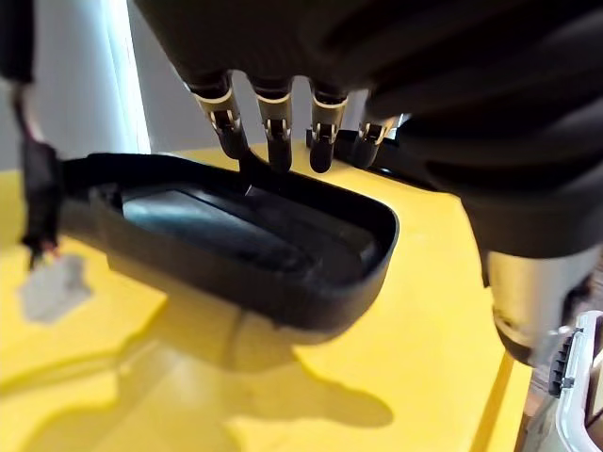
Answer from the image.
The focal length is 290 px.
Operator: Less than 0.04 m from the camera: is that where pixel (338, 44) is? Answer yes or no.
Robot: no
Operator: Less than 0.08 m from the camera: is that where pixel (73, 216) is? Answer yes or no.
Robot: no
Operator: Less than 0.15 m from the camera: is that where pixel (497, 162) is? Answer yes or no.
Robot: yes
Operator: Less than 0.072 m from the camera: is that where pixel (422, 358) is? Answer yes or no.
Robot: no
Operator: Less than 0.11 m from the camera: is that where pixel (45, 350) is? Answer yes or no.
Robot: no
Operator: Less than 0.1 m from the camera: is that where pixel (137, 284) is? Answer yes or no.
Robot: no
